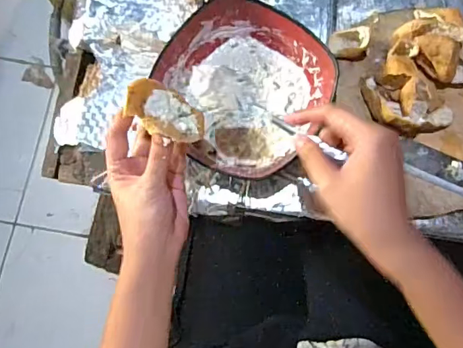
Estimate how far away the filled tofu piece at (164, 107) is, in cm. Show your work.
Opposite edges: (126, 91), (204, 135)
Actual size ≈ 7.6 cm
Size in pixels = √((204 − 126)² + (135 − 91)²) = 90 px
Focal length ≈ 440 px
Distance from the camera = focal length × actual size / size in pixels = 440 × 7.6 / 90 = 37.2 cm
